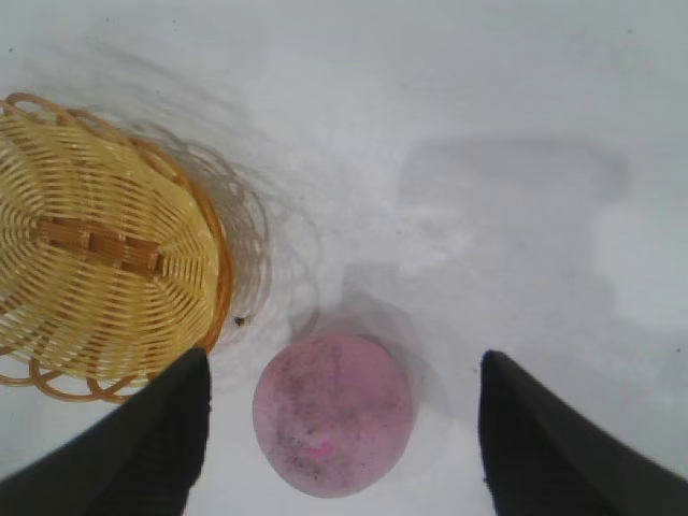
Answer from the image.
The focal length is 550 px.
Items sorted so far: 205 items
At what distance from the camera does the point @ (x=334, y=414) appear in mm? 197 mm
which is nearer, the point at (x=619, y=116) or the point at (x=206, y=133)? The point at (x=619, y=116)
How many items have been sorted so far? 205 items have been sorted so far.
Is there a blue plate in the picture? No, there is no blue plate in the picture.
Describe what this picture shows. A yellow woven basket and a rounded pink object sit on a pale surface, with two dark gripper fingers showing at the bottom edge.
